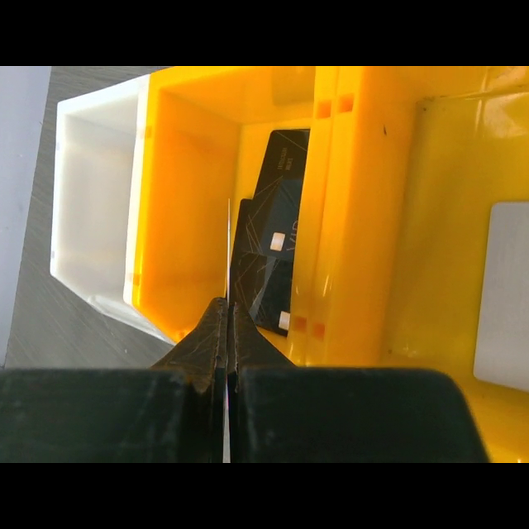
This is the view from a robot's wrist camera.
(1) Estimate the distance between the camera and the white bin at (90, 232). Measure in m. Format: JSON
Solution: {"estimate_m": 0.299}
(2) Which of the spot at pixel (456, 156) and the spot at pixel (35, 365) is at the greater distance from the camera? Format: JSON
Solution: {"estimate": "spot at pixel (35, 365)"}
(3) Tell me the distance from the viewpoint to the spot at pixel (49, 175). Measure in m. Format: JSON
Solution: {"estimate_m": 0.444}
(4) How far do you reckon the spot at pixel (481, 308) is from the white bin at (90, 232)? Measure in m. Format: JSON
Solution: {"estimate_m": 0.286}
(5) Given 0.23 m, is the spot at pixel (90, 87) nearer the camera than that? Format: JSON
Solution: {"estimate": false}
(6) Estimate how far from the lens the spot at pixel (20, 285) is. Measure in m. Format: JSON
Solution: {"estimate_m": 0.509}
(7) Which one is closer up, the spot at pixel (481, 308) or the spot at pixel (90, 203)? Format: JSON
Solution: {"estimate": "spot at pixel (481, 308)"}
